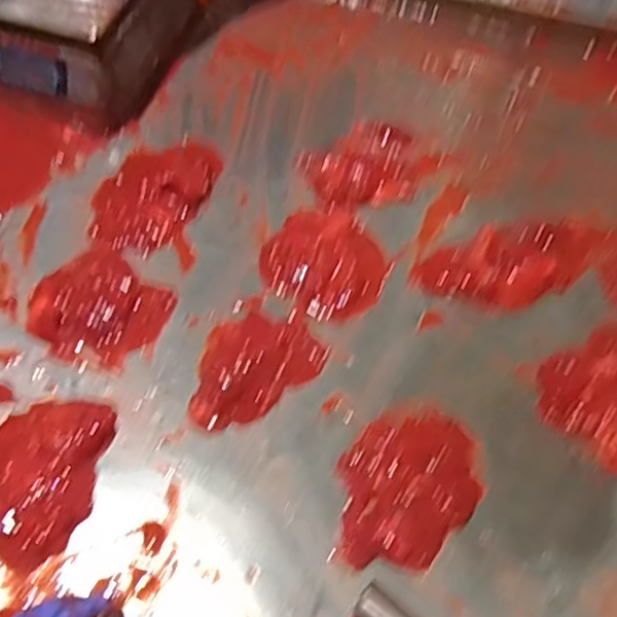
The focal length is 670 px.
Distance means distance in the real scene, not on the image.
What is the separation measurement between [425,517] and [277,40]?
67.9cm

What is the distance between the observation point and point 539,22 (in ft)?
3.23

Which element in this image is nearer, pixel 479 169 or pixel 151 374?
pixel 151 374

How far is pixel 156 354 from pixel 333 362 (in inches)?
7.39

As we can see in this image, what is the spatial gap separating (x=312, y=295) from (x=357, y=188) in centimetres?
16.3

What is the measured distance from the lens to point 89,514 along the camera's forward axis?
595mm

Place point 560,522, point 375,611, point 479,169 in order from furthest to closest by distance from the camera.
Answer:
1. point 479,169
2. point 560,522
3. point 375,611

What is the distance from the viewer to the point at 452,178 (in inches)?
33.67

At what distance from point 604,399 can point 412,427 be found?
190 millimetres

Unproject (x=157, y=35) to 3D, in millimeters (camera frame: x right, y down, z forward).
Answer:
(-207, -369, 936)

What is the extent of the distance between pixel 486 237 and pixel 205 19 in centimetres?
51.8

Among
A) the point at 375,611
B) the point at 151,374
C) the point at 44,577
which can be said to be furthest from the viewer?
the point at 151,374

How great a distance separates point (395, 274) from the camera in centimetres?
77.8

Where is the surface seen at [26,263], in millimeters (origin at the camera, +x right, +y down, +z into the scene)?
(-335, -53, 775)

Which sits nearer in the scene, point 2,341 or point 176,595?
point 176,595

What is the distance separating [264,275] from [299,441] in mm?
207

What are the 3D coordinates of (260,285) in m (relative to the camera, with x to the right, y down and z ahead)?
(-0.055, -0.025, 0.763)

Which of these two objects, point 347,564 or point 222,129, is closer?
point 347,564

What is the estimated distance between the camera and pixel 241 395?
0.67 metres

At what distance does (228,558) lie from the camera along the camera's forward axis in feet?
1.91

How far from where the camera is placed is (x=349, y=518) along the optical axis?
1.974ft

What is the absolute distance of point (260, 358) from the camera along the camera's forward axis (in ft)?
2.27

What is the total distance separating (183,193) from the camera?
2.721 ft
